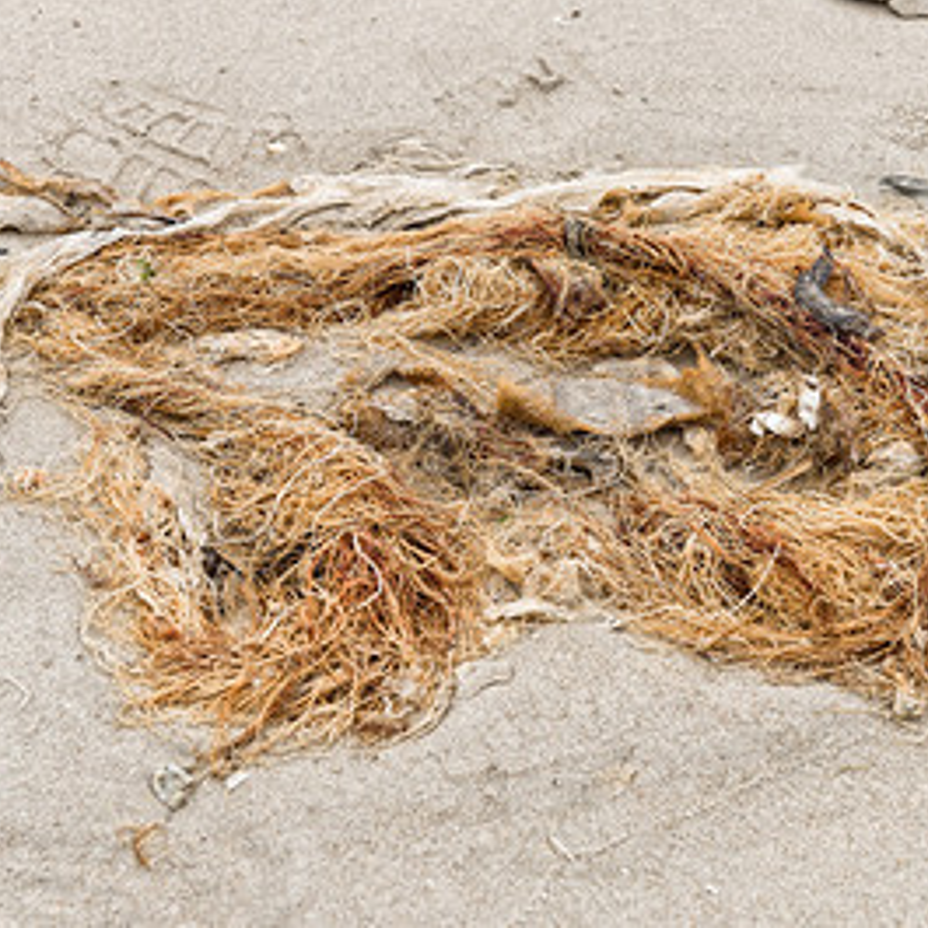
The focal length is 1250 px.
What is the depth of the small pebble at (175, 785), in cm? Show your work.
Opposite edges: (159, 805), (195, 769)
Real size ≈ 9.3 cm
Apparent size = sqrt((195 - 159)^2 + (805 - 769)^2) = 51 px
Distance = focal length * real size / apparent size = 1250 * 9.3 / 51 = 227.9 cm
